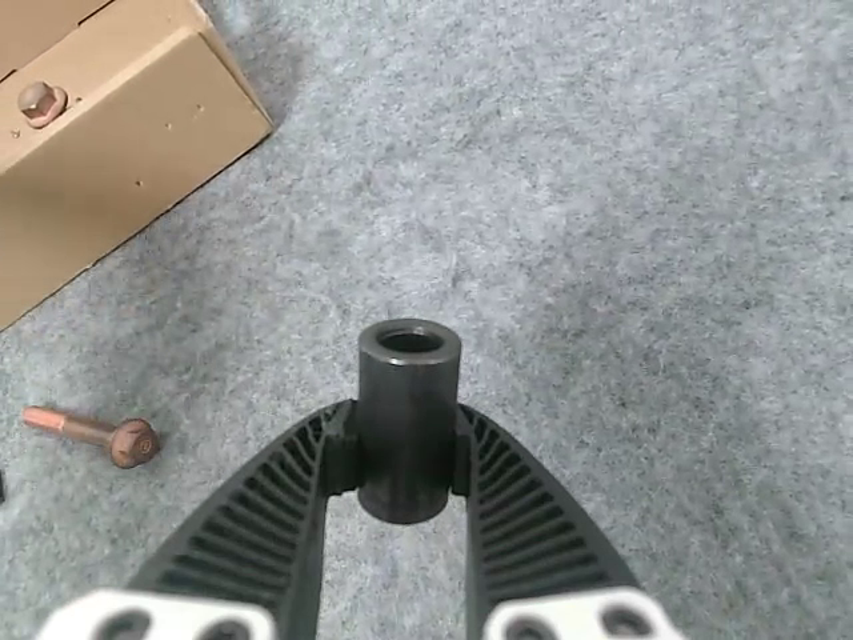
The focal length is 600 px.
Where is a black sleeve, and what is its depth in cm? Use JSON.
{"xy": [407, 399], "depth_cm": 11.6}
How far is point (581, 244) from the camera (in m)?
0.244
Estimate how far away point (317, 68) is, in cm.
32.0
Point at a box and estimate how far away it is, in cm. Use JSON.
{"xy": [120, 146], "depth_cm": 26.8}
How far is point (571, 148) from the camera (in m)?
0.261
